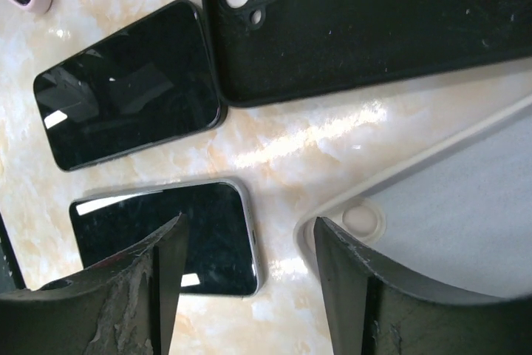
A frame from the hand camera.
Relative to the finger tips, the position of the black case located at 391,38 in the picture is higher.
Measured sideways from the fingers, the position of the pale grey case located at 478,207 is 3.8 in right.
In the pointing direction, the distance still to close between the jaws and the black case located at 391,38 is 2.0 in.
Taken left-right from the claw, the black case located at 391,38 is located 2.3 in right.
